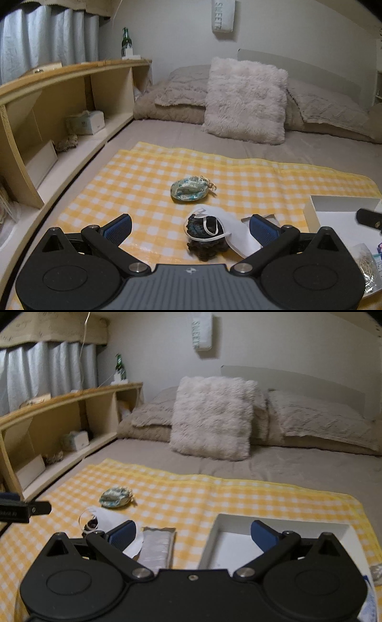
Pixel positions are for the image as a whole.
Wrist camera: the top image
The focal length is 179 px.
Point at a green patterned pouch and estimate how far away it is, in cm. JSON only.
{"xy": [188, 189], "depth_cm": 39.3}
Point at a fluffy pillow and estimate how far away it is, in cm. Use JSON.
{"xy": [246, 102], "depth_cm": 64.3}
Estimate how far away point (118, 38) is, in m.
0.851
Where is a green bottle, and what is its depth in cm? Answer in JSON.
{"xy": [126, 40], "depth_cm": 84.1}
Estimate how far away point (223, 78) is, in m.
0.660
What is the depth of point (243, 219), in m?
0.361
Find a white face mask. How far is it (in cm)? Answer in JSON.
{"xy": [229, 224], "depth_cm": 28.4}
